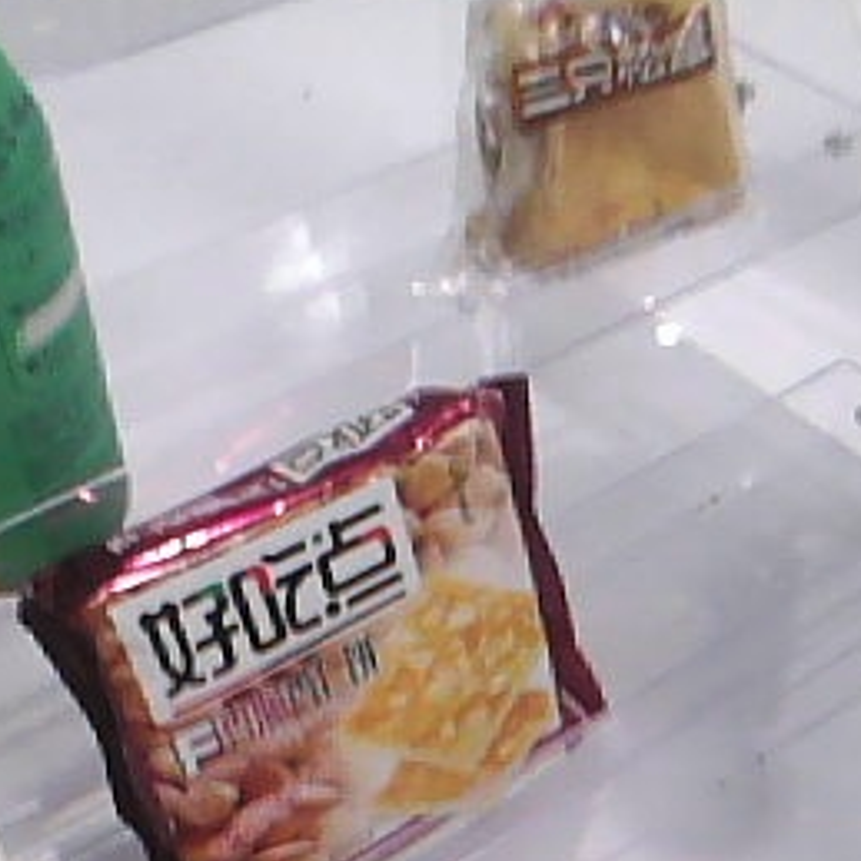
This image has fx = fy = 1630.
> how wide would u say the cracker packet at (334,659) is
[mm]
Around 136 millimeters.
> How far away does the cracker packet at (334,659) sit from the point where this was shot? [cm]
Around 41.4 centimeters.
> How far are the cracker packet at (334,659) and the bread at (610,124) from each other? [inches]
Around 6.9 inches.
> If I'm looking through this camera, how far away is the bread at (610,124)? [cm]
Around 46.3 centimeters.
